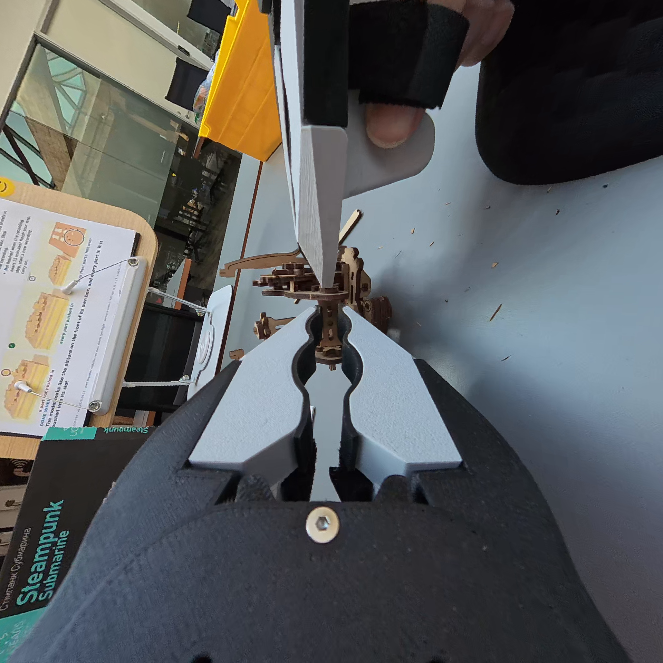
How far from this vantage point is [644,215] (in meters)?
0.092

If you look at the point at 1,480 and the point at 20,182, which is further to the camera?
the point at 1,480

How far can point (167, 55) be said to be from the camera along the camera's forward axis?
3850 mm

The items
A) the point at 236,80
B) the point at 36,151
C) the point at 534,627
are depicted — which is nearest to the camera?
the point at 534,627

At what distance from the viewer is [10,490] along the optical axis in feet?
10.266

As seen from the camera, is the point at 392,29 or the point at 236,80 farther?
the point at 236,80

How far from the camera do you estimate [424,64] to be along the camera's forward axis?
8.5 centimetres

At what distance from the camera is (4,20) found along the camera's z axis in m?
2.886

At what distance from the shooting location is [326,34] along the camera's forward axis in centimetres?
7.5

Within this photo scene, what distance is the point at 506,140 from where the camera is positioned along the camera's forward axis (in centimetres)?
11.9

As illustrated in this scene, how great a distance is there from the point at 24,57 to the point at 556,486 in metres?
5.308

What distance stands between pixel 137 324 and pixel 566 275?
45.5 centimetres

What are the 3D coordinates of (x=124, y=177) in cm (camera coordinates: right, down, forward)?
(-261.1, -194.8, 351.4)

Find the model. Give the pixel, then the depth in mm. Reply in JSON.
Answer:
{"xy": [353, 276], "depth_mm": 143}

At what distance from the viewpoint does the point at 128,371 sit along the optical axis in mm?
1137

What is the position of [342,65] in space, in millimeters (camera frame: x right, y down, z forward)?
(3, -77, 80)

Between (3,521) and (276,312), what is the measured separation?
5013 millimetres

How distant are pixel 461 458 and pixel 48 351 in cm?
48.2
